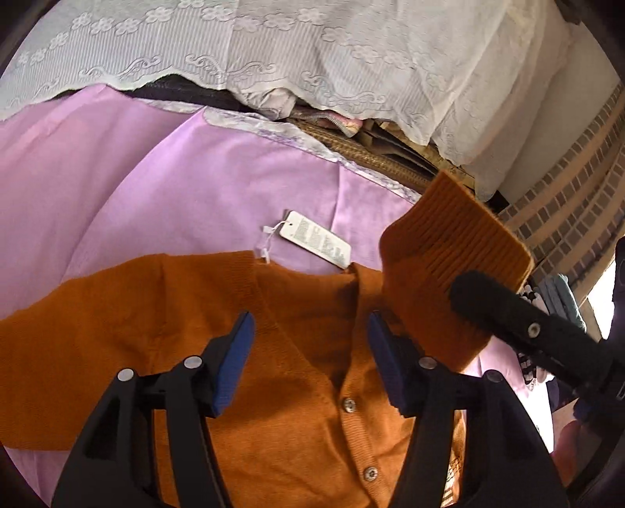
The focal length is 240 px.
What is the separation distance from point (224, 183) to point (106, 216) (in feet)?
0.456

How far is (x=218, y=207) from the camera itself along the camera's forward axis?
0.238 metres

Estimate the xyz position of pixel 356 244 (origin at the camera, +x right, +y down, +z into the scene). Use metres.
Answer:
(0.059, -0.016, 0.303)

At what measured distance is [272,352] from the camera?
0.159 m

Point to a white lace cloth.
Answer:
[313, 59]

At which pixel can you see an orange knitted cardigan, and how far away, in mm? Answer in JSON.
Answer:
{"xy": [297, 391], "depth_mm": 146}

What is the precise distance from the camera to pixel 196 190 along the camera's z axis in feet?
0.768

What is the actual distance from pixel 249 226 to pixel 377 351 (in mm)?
188

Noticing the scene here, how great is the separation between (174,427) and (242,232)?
206 millimetres

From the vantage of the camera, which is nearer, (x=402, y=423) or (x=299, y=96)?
(x=402, y=423)

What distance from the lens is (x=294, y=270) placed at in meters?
0.240

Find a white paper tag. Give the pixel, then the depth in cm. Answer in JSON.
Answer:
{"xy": [316, 238], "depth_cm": 27.5}

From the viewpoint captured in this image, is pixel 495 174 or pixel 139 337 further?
pixel 495 174

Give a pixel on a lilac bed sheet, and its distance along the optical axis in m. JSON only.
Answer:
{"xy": [195, 188], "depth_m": 0.235}

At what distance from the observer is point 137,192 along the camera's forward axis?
18.6cm

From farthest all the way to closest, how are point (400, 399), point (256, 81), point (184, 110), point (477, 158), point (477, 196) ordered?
point (477, 196)
point (477, 158)
point (256, 81)
point (184, 110)
point (400, 399)

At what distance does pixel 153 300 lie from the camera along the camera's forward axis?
141mm

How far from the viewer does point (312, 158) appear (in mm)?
334

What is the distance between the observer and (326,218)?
299mm

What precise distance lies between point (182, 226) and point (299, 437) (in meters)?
0.203

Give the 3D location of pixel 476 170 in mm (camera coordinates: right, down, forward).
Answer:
(516, -267, 578)

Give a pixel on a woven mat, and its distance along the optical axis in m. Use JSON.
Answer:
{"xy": [371, 152], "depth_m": 0.494}

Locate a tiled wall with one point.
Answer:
(566, 203)
